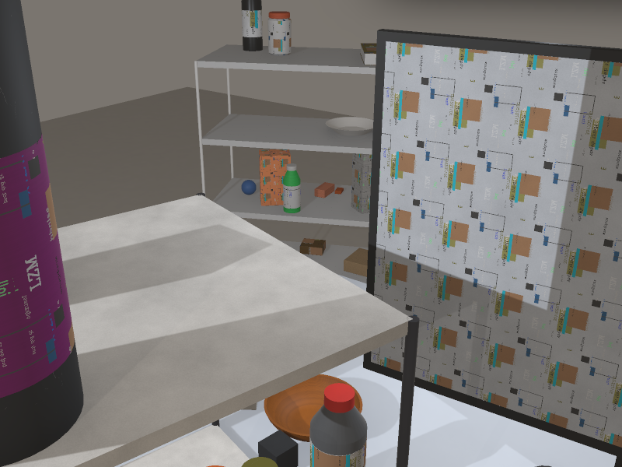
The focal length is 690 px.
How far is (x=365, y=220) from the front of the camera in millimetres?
1994

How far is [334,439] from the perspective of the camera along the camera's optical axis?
2.168 feet

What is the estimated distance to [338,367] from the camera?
93.2cm

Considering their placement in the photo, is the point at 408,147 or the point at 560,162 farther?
the point at 408,147

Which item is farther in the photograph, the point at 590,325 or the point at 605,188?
the point at 590,325

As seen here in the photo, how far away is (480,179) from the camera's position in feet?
1.915

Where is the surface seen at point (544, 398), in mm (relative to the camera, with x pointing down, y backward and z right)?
(150, -624, 212)

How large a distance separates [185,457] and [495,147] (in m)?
0.471

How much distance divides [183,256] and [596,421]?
15.25 inches

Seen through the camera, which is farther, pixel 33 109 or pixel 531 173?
pixel 531 173

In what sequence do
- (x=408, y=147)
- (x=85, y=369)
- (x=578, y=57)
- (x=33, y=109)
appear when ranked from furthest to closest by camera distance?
(x=408, y=147), (x=578, y=57), (x=85, y=369), (x=33, y=109)

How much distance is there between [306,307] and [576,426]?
0.300m

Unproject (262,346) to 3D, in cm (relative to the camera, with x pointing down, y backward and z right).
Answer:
(7.3, -44.1, -3.1)

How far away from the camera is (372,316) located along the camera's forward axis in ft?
1.563

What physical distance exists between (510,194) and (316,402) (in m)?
0.403

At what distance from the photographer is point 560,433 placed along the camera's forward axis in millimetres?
629

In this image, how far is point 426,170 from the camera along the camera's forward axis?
1.993ft

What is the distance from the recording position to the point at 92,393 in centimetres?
39.6

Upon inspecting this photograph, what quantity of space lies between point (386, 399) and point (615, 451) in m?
0.315

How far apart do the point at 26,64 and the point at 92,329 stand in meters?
0.208

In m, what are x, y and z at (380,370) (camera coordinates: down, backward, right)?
(0.143, -0.716, 0.073)

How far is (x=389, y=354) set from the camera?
70.1 centimetres

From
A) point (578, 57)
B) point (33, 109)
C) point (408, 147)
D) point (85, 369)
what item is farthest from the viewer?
point (408, 147)
